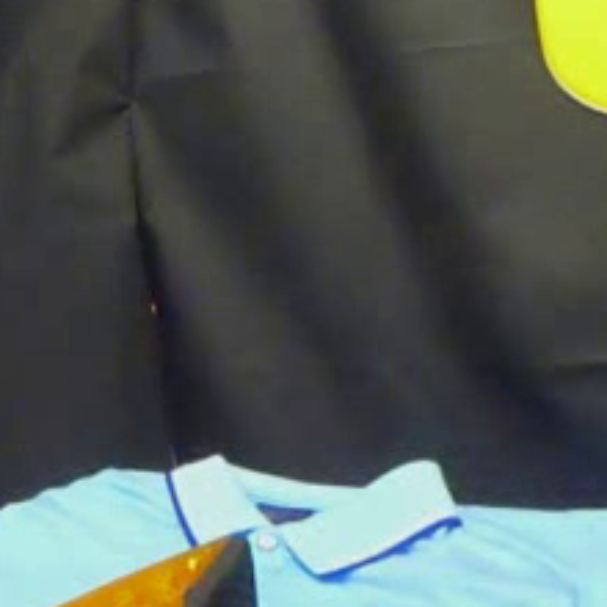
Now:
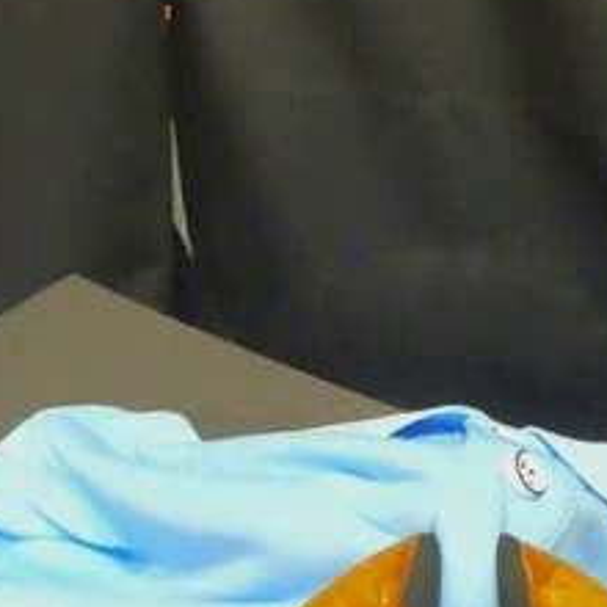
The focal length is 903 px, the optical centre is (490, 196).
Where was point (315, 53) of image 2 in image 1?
[281, 331]
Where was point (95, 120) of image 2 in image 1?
[99, 397]
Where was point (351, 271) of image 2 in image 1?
hidden
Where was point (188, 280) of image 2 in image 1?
hidden
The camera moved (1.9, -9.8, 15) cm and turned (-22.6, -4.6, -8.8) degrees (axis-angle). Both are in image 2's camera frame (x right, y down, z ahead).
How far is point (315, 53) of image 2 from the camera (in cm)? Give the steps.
In image 1: (281, 331)
Lens distortion: too large to triangulate
Estimated depth ≈ 87.2 cm
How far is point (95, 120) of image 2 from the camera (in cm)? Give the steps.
In image 1: (99, 397)
Lens distortion: too large to triangulate
Estimated depth ≈ 81.6 cm
